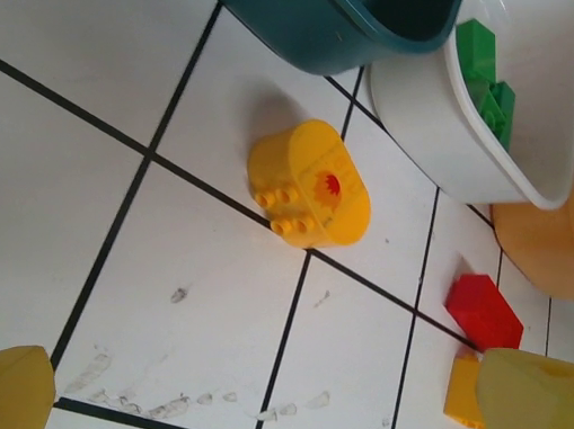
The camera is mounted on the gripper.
<question>hey, quick one: if someone slid the yellow lego at (307, 182) over to the red lego at (477, 305), would it be getting closer to the camera or farther from it?</question>
<answer>farther</answer>
<question>Does moving the green lego at (475, 38) to where the yellow lego at (307, 182) is mean moving it farther from the camera or closer to the camera?</question>
<answer>closer</answer>
<question>In the frame, which way do you look from the red lego at (477, 305) to find the yellow lego at (307, 182): down or up?</question>
<answer>up</answer>
<question>In the picture, would the red lego at (477, 305) be moved right or left to get to the yellow lego at (307, 182)?</question>
<answer>left</answer>
